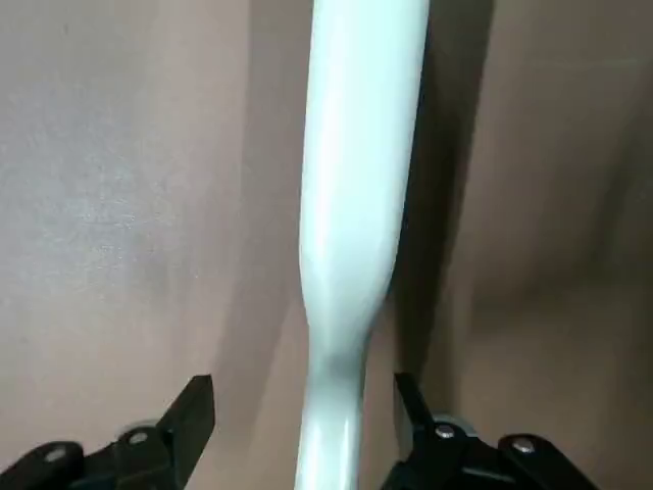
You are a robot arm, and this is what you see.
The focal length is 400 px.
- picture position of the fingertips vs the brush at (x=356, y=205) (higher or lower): lower
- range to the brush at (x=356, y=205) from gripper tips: 73 mm
